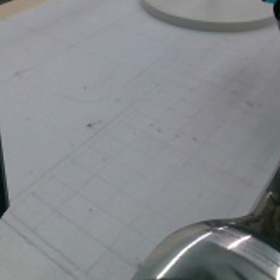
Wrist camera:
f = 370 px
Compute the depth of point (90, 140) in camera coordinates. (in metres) 0.301 metres.
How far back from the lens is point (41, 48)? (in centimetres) 41.9 centimetres.
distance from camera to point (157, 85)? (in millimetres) 360 millimetres.
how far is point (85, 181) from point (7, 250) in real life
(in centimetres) 6.9 centimetres.
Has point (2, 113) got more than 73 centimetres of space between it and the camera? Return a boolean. False
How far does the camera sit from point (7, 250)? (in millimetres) 228 millimetres.
